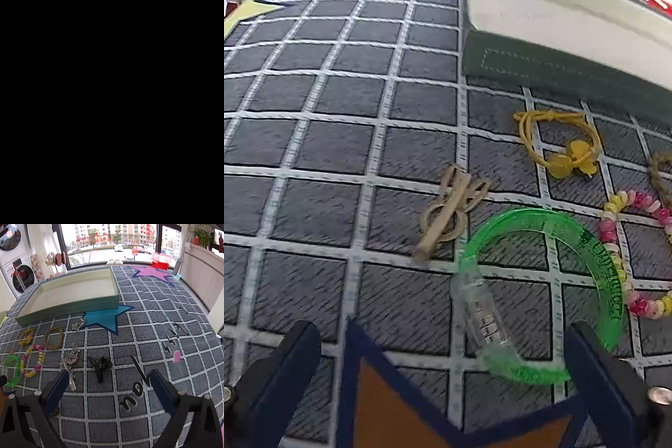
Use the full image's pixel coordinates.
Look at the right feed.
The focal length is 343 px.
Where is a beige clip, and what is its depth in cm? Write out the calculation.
Pixel: (451, 210)
Opposite edges: (428, 207), (465, 227)
Span in the image = √((465 − 428)² + (227 − 207)²) = 42 px
True span ≈ 1.9 cm
Depth = focal length × true span ÷ span in the image = 343 × 1.9 ÷ 42 = 15.5 cm
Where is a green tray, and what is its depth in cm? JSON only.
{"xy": [603, 80], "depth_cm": 19.0}
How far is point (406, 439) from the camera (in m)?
0.108
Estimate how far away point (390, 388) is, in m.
0.117
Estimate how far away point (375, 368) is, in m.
0.119
